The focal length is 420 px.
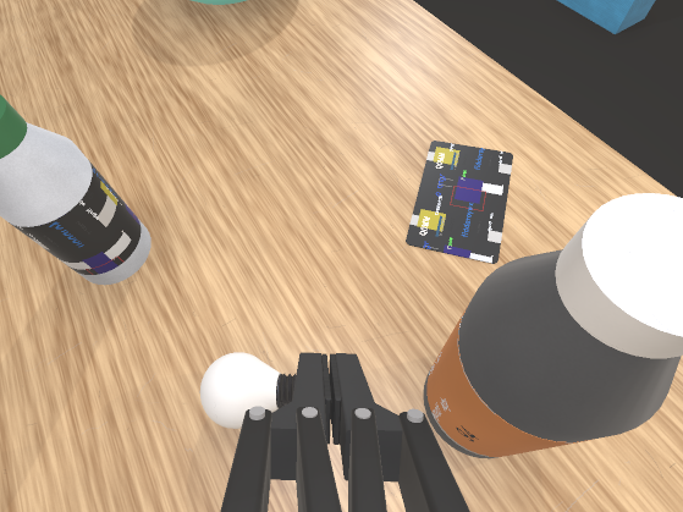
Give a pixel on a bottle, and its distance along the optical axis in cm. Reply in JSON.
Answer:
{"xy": [610, 293], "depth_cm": 8.1}

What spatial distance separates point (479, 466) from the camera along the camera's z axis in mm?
207

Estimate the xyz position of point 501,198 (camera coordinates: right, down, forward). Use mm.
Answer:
(100, -37, 275)

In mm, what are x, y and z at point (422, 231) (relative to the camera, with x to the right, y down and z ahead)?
(49, -15, 266)

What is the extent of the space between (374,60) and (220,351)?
25.7 centimetres

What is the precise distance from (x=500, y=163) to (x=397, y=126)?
0.075m

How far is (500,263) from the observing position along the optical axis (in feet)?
0.836

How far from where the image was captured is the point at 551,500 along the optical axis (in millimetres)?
200

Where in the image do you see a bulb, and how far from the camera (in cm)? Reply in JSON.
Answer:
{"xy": [242, 389], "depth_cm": 19.3}

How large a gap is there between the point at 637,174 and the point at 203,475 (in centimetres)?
30.8

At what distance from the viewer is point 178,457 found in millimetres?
211

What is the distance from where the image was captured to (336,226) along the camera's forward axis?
0.891 ft

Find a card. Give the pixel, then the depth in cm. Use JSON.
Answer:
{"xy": [462, 202], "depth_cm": 27.5}

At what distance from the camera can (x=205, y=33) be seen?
0.374 m

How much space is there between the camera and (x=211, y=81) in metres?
0.343

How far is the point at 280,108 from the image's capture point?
0.324 meters
